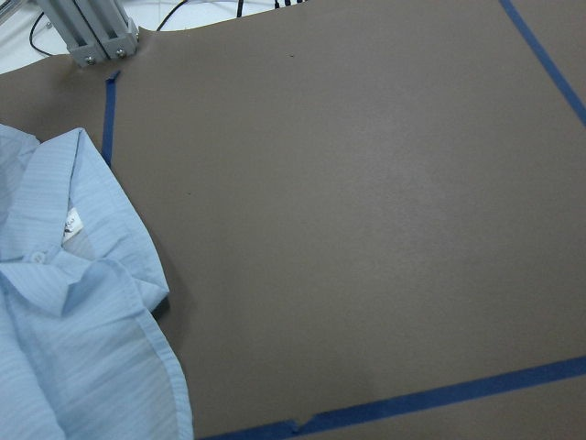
> Pixel [70, 26] — depth (centimetres)? A rough figure will do. Digits only.
40
> Pixel [44, 123] — depth (centimetres)? A rough figure will do. Digits only.
42
> Pixel [401, 281] — depth (centimetres)? A rough figure will do. Digits only.
29
> Pixel [515, 313] — depth (centimetres)? A rough figure will do. Digits only.
27
